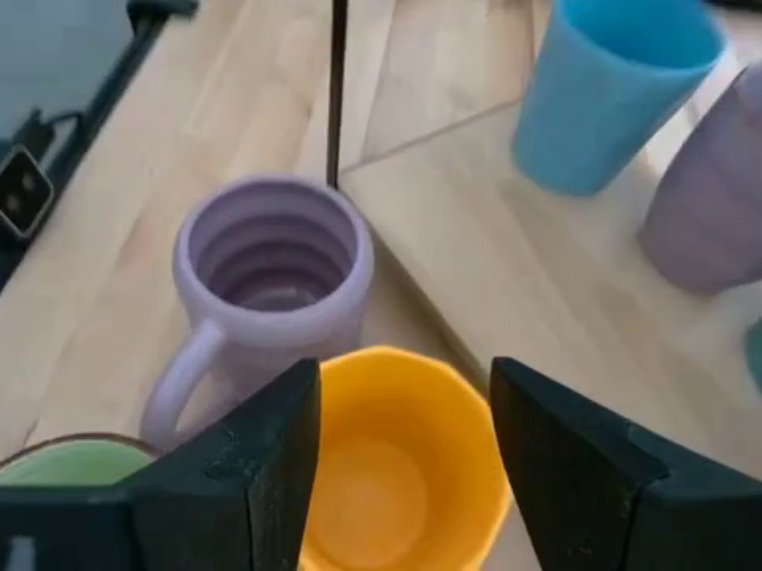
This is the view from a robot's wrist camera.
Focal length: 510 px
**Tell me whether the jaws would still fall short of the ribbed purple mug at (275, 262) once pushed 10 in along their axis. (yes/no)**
No.

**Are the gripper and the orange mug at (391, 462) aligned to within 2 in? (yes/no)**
No.

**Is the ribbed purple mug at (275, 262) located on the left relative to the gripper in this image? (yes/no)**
Yes.

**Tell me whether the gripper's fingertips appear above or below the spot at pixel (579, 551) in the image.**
Above.

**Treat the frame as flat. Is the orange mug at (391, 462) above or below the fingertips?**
Below.

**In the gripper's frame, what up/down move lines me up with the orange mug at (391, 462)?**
4.9 in down.

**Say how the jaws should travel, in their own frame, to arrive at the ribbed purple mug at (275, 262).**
2.2 in to the left / 1.0 in down / 6.1 in forward.

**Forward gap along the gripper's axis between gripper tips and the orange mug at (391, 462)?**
4.9 in.

